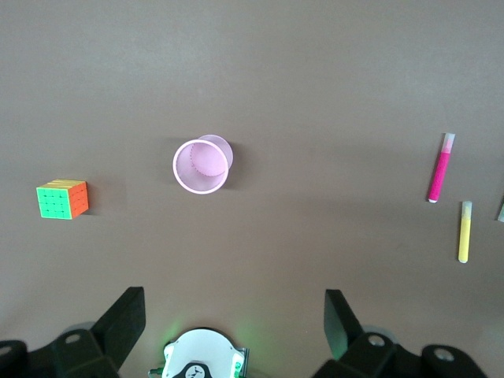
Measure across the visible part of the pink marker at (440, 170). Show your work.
Physical span ≈ 13.2 cm
Edge pixels: (432, 202), (450, 133)
Apparent span = √((450 − 432)² + (202 − 133)²) = 71 px
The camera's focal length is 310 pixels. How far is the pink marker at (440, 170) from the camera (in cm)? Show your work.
Depth = focal length × physical span ÷ apparent span = 310 × 13.2 ÷ 71 = 57.6 cm
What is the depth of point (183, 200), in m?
0.614
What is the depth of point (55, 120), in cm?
57.6
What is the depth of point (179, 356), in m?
0.683
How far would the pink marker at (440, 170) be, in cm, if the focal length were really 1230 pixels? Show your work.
Depth = focal length × physical span ÷ apparent span = 1230 × 13.2 ÷ 71 = 228.7 cm
